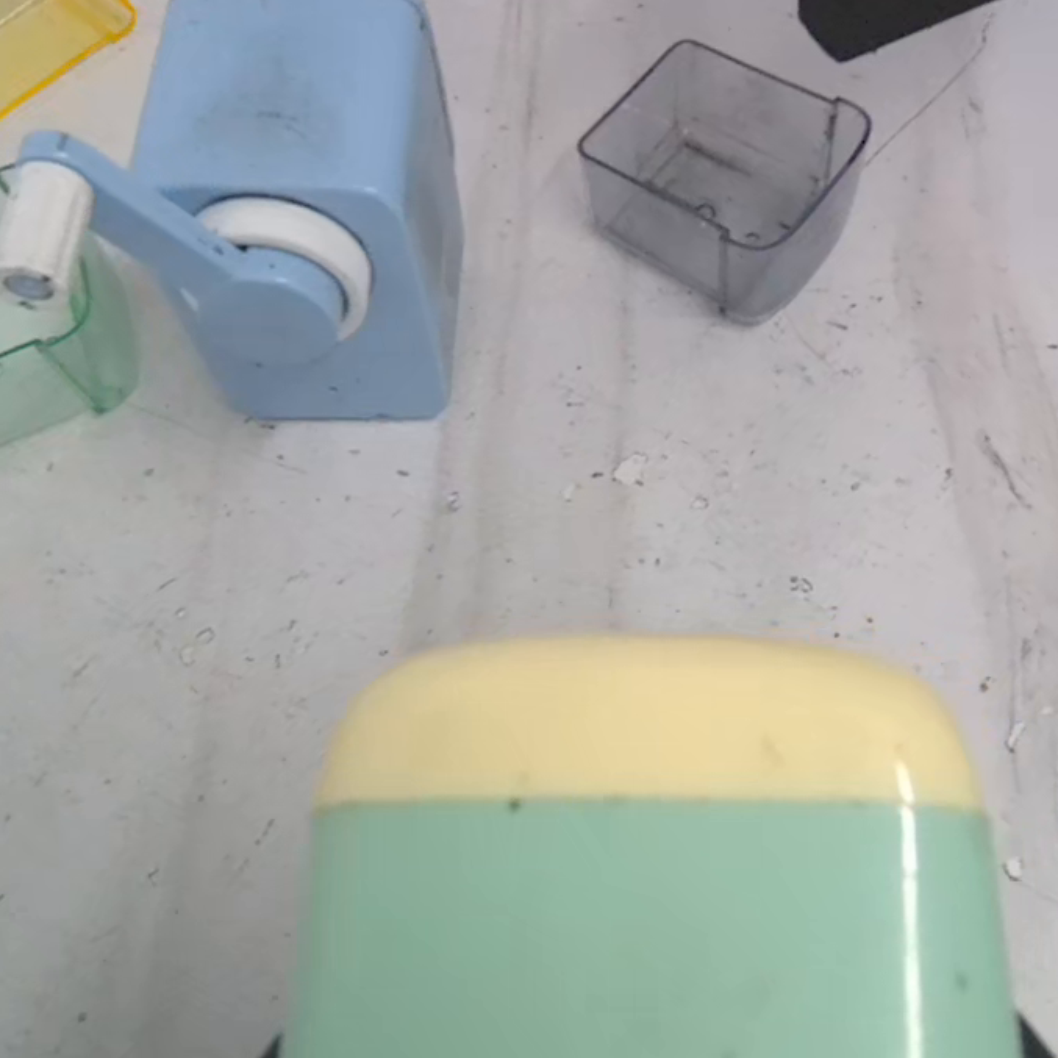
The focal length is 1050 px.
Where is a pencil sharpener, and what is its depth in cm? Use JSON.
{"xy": [658, 1013], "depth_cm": 6.5}
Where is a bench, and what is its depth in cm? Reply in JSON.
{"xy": [764, 524], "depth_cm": 24.3}
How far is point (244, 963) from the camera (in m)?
0.197
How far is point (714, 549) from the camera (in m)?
0.240
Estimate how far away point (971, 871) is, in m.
0.073
